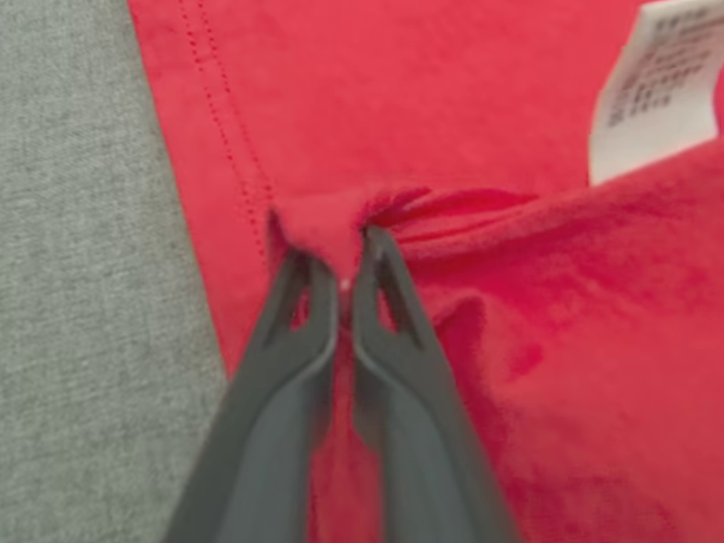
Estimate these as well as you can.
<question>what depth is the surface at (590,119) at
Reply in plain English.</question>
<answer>The distance from the camera to the surface at (590,119) is 5.8 in.</answer>
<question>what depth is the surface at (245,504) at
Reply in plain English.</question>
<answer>The distance from the camera to the surface at (245,504) is 2.5 in.</answer>
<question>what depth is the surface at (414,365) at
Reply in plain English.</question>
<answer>The distance from the camera to the surface at (414,365) is 3.1 in.</answer>
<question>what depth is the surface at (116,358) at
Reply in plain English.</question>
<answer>The distance from the camera to the surface at (116,358) is 4.9 in.</answer>
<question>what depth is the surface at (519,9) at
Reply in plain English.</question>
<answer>The distance from the camera to the surface at (519,9) is 6.4 in.</answer>
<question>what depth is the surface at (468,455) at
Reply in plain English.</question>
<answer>The distance from the camera to the surface at (468,455) is 2.8 in.</answer>
